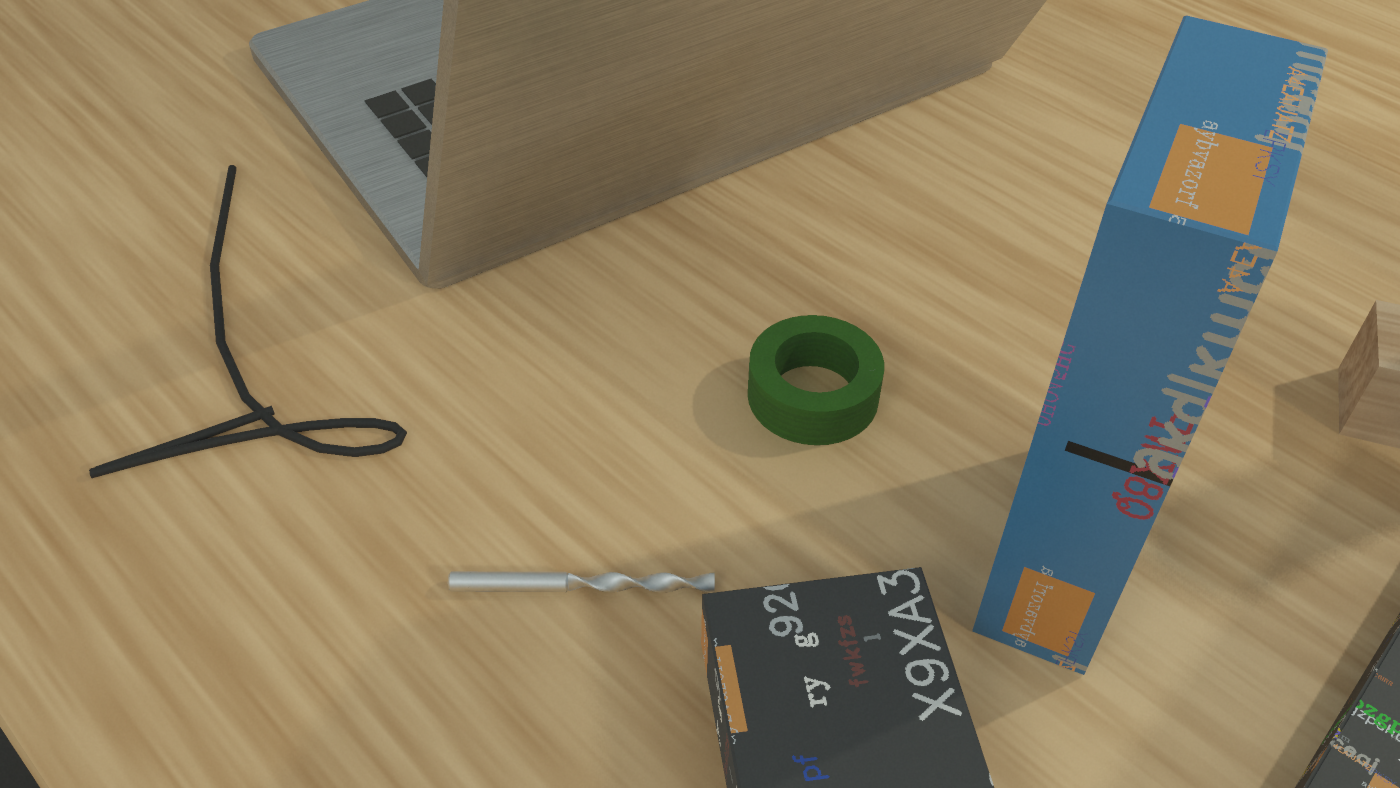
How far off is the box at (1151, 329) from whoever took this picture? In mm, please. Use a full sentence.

The box at (1151, 329) lies at roughly 304 mm from the camera.

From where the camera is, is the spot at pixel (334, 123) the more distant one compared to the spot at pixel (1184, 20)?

Yep

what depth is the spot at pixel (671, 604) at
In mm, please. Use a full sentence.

The picture puts the spot at pixel (671, 604) at a depth of 424 mm.

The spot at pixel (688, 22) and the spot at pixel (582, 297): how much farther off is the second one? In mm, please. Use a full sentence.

The front-to-back separation from the spot at pixel (688, 22) back to the spot at pixel (582, 297) is 93 mm.

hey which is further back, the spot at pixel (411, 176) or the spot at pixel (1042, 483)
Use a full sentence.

Of the spot at pixel (411, 176) and the spot at pixel (1042, 483), the camera is farther from the spot at pixel (411, 176).

